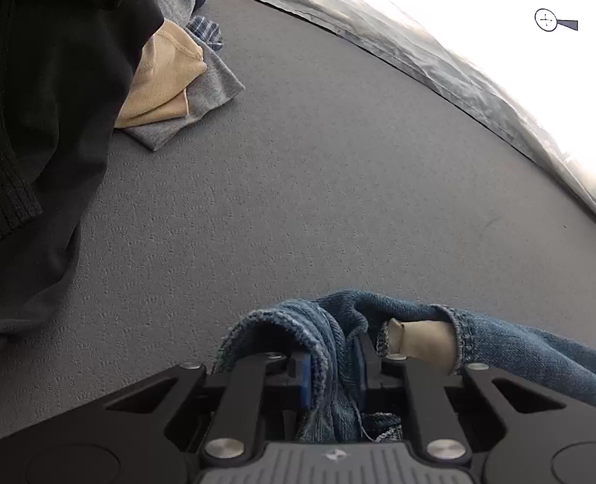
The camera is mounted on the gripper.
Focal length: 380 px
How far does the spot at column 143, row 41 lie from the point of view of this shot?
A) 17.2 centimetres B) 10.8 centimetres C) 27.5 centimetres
A
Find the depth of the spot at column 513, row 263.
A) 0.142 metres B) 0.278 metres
B
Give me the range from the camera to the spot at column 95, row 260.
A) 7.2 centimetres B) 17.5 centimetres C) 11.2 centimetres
B
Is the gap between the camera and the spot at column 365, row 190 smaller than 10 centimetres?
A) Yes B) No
B
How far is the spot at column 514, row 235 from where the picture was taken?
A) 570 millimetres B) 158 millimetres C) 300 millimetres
C
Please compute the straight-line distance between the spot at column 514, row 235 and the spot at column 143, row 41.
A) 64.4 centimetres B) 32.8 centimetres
B
